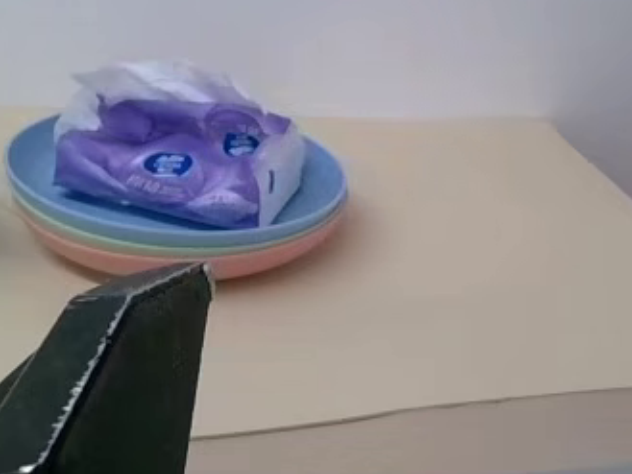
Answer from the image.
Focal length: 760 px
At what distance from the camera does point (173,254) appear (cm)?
roughly 35.1 centimetres
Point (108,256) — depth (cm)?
roughly 35.4 centimetres
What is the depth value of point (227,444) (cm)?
roughly 28.2 centimetres
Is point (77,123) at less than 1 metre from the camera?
yes
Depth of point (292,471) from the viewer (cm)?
roughly 27.3 centimetres
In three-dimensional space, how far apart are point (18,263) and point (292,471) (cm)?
roughly 18.4 centimetres
